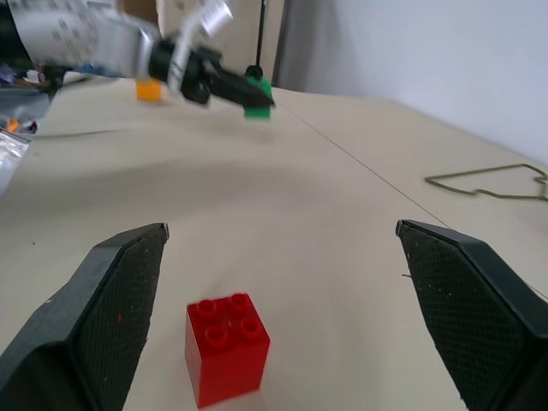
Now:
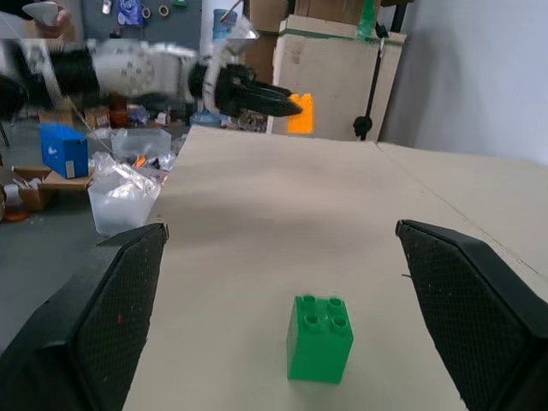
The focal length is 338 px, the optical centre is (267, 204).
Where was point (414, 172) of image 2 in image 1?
[295, 109]
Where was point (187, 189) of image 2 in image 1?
[69, 131]
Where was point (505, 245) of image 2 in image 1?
[361, 158]
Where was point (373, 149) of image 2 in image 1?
hidden
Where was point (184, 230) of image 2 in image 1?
[69, 166]
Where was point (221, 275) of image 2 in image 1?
[111, 197]
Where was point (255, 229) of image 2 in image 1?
[143, 160]
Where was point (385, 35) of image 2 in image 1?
out of view
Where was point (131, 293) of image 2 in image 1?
on the gripper
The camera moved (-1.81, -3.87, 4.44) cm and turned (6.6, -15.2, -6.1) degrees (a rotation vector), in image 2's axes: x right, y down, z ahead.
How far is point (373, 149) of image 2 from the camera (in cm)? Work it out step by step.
Same point in image 1: hidden, so can't triangulate
Estimated depth ~ 70.9 cm
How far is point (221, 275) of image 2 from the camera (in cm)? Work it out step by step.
Same point in image 1: (111, 197)
Lens distortion: small
Corrected for the turn = (111, 197) rotated by (-6.6, 15.2, 6.1) degrees = (209, 224)
Shift in y = 224 - 275 = -51 px
Pixels from centre = 224 - 204 = 20 px
Depth = (focal length * move down - pixels from centre * move ahead) / shift = (338 * (-3.87) - 20 * 4.44) / (-51) = (-1308.06 - 88.8) / (-51) = -1396.86 / (-51) = 27.4 cm
